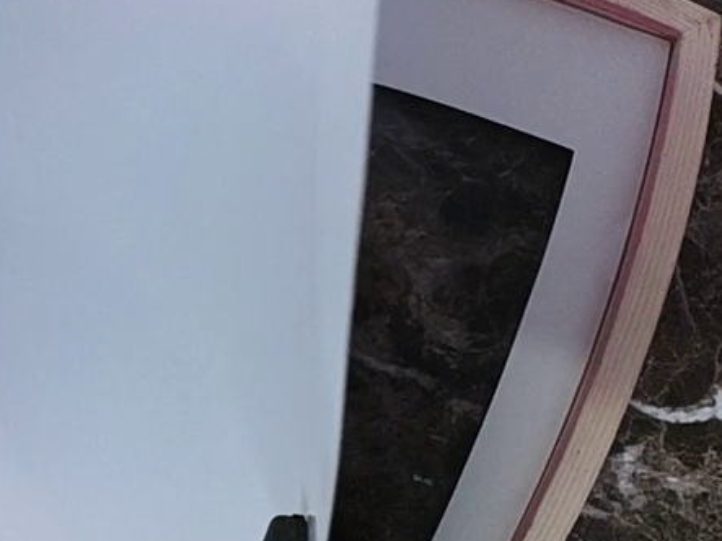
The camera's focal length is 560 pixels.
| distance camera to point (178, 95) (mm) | 184 |
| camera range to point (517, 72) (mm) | 179 |
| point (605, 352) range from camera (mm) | 159 |
